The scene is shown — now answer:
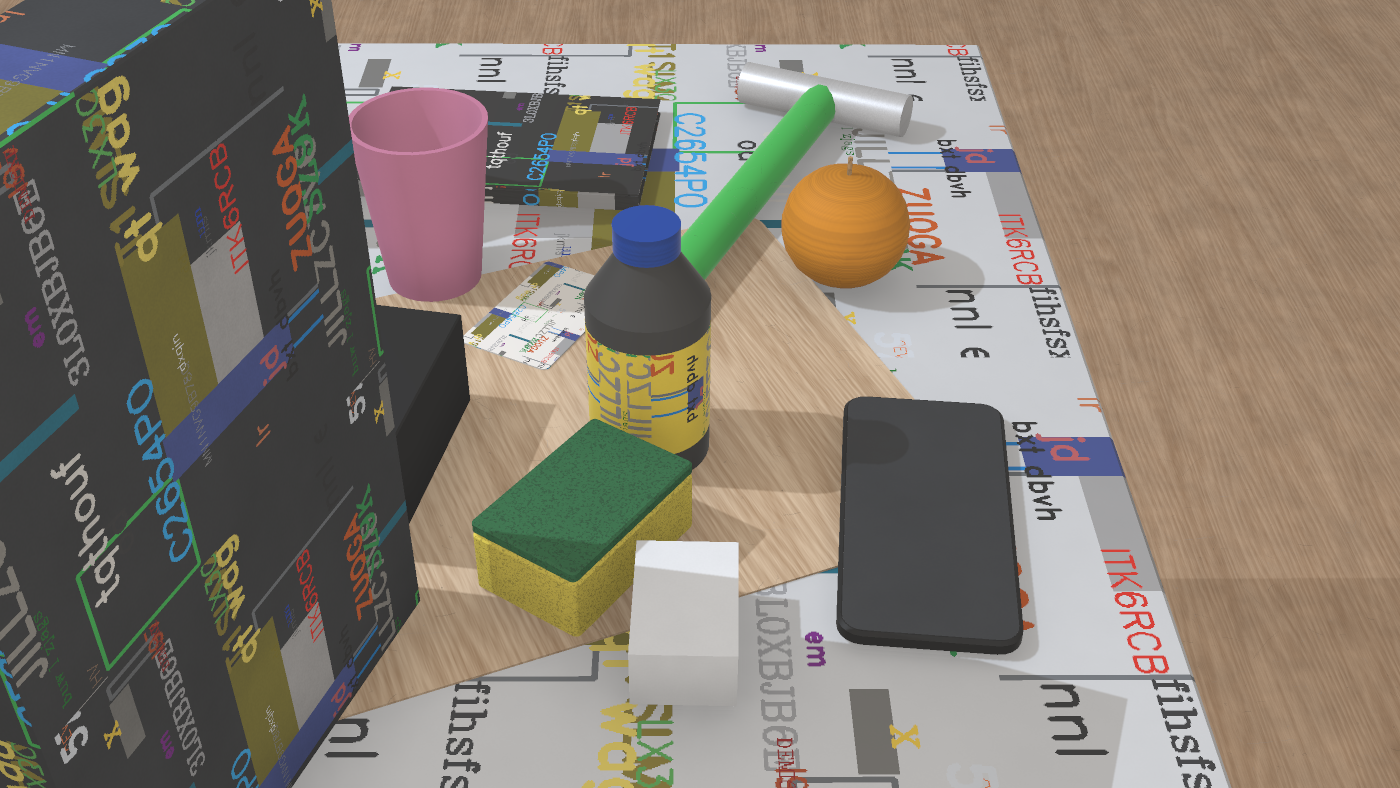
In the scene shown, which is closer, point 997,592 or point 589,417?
point 997,592

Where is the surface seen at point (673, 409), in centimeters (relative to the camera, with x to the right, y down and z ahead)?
(-1.2, 0.7, 70.0)

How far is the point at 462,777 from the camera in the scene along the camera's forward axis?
1.941ft

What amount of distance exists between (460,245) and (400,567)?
0.779ft

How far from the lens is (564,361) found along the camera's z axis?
79.7cm

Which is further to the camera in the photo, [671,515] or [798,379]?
[798,379]

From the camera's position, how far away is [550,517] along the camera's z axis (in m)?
0.65

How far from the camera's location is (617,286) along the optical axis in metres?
0.67

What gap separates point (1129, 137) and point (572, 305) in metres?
1.75

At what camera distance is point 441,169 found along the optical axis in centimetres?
78.1

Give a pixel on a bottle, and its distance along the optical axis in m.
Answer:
(650, 336), 0.672 m

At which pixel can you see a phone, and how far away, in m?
(927, 528), 0.688 m

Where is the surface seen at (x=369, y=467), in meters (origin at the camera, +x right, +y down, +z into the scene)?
(-0.125, 0.028, 0.589)

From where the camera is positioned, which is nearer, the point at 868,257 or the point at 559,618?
the point at 559,618

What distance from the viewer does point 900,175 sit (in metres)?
0.95

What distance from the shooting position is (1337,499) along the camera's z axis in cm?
173.5

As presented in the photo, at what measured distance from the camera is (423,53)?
1076mm

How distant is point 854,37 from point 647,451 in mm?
2091

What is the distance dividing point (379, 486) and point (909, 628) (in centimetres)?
22.3
